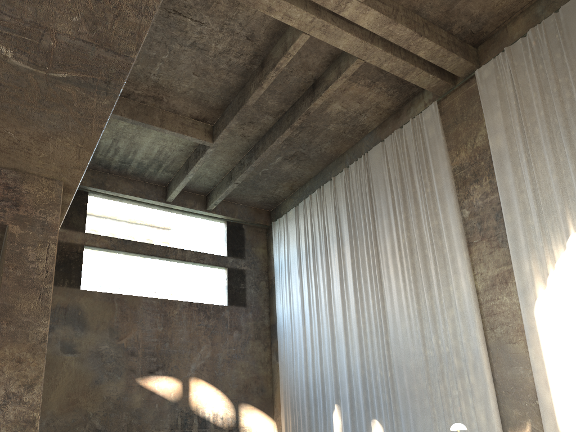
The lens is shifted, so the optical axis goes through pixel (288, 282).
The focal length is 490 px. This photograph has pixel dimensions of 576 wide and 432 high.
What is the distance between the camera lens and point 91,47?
349 cm

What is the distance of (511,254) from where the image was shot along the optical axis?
9565mm

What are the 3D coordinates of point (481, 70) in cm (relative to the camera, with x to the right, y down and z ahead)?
(420, -461, 1071)

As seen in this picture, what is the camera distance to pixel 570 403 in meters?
8.30

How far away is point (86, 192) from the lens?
15.1 meters

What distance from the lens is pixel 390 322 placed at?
39.7ft

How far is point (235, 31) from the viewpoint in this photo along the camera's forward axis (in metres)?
10.3

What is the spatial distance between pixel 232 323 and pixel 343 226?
5126 millimetres

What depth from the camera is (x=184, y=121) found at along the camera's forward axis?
42.2 ft

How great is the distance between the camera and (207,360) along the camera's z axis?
15697 millimetres

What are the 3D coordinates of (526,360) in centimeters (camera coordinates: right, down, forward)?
(444, 144, 921)

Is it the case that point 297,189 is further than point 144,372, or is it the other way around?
point 297,189

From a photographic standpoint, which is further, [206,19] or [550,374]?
[206,19]

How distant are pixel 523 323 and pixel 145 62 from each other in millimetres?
9634

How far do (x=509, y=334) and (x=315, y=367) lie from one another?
6272 mm

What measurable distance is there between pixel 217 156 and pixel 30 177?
1012 centimetres

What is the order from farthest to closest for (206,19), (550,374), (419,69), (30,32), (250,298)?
(250,298) > (419,69) > (206,19) > (550,374) > (30,32)

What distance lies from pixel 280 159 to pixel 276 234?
317 centimetres

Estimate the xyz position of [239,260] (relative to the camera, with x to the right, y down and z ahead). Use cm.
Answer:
(-170, -80, 1746)

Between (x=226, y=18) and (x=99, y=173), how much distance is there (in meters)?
7.19

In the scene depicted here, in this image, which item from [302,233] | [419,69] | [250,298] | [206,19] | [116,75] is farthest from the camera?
[250,298]

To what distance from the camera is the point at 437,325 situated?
10915 millimetres

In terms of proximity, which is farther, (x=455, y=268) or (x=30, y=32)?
(x=455, y=268)
